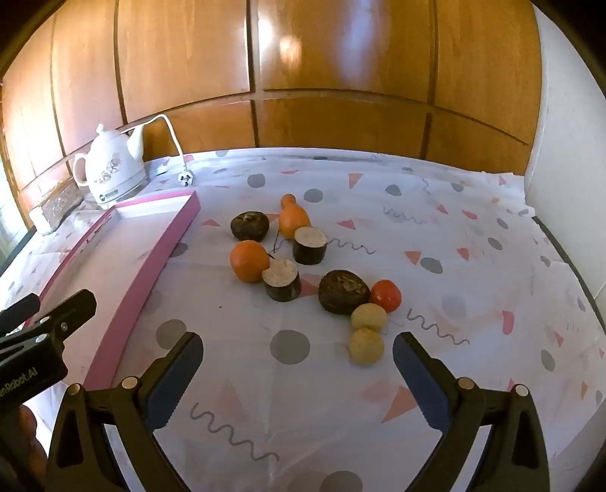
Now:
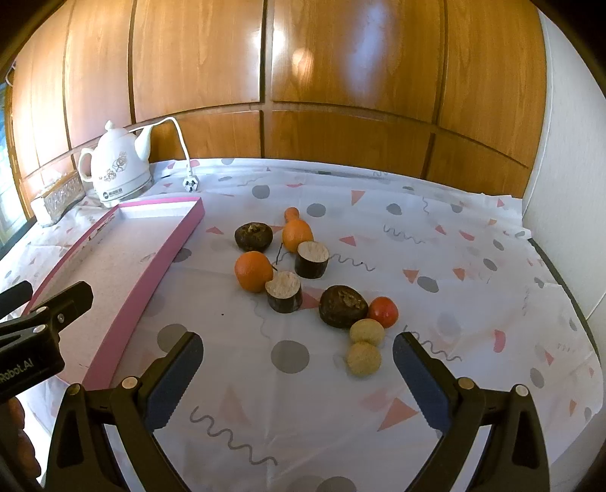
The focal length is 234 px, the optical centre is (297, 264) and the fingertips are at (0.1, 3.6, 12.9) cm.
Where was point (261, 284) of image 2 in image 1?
[257, 273]
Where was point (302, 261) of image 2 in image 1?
[299, 247]
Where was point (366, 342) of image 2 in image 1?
[368, 329]
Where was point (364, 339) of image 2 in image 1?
[366, 326]
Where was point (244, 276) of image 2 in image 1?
[240, 266]
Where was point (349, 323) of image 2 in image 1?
[349, 309]
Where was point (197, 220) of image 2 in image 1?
[193, 214]
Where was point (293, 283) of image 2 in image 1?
[290, 270]
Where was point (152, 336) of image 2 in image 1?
[151, 334]
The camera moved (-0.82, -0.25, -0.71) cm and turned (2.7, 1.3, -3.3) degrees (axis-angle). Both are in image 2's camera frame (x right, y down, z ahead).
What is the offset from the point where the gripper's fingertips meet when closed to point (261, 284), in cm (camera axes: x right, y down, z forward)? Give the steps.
In image 1: (257, 273)
Lens distortion: small
With the camera's turn undone = (257, 273) rotated by (-2.7, -1.3, 3.3) degrees = (251, 282)
Shift in x = 251 - 261 = -10 px
Pixels from centre = 251 - 297 = -46 px
Depth = (focal length × move right - pixels from centre × move ahead) / shift = (234 × (-0.82) - (-46) × (-0.71)) / (-10) = (-191.88 - 32.66) / (-10) = -224.54 / (-10) = 22.5 cm
Right of the camera = (x - centre x) × depth / focal length = (261 - 297) × 22.5 / 234 = -3.5 cm
Down from the camera = (y - centre y) × depth / focal length = (284 - 264) × 22.5 / 234 = 1.9 cm
From the fingertips = (right, down, depth) - fingertips = (-3.5, 1.9, 22.5) - (0.1, 3.6, 12.9) = (-3.6, -1.7, 9.6) cm
Between the fingers? no
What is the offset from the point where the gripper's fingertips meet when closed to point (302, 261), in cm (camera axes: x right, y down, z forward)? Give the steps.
In image 1: (299, 247)
Lens distortion: small
With the camera's turn undone = (299, 247) rotated by (-2.7, -1.3, 3.3) degrees = (294, 258)
Shift in x = 294 - 302 = -8 px, too small to triangulate
Depth ≈ 24.2 cm
Right of the camera = (x - centre x) × depth / focal length = (302 - 297) × 24.2 / 234 = 0.5 cm
Down from the camera = (y - centre y) × depth / focal length = (261 - 264) × 24.2 / 234 = -0.3 cm
From the fingertips = (right, down, depth) - fingertips = (0.5, -0.3, 24.2) - (0.1, 3.6, 12.9) = (0.4, -3.9, 11.3) cm
Between the fingers? no
